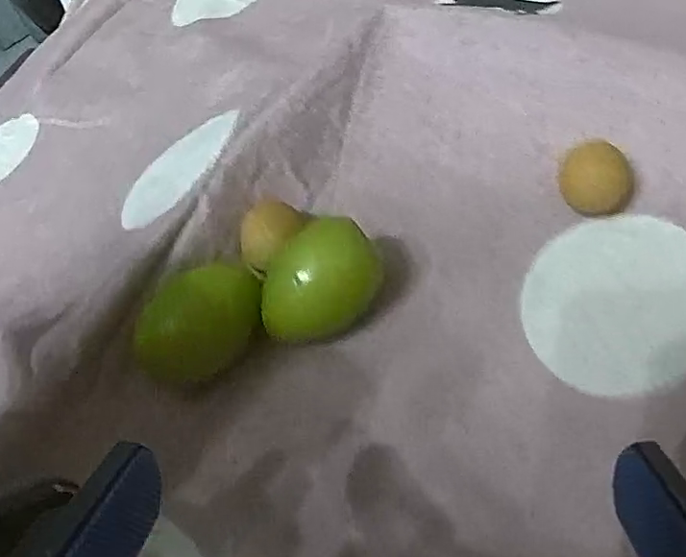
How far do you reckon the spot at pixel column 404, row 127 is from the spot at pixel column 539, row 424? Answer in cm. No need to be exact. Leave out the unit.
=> 13
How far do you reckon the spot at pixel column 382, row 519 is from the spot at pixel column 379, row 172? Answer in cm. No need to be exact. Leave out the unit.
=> 13
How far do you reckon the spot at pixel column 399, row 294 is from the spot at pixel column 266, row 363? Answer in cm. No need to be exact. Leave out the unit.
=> 5
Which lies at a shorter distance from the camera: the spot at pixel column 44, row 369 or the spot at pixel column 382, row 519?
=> spot at pixel column 382, row 519
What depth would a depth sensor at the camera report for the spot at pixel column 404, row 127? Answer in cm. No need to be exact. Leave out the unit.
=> 24
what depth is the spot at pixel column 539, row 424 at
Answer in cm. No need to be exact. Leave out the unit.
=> 16
